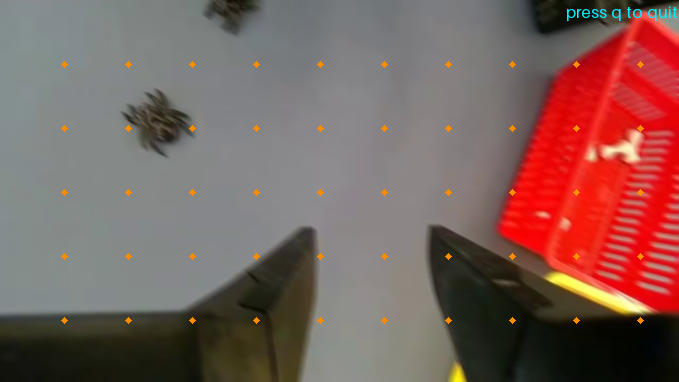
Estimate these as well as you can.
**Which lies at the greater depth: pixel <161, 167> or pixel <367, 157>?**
Pixel <367, 157>.

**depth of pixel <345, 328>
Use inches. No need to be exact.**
8 inches.

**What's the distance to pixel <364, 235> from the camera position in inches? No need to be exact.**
8 inches.

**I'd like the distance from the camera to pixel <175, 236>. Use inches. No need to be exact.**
7 inches.

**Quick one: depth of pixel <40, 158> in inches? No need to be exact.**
7 inches.

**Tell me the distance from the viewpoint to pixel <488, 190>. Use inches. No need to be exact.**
9 inches.

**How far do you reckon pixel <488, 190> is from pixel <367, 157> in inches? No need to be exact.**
3 inches.

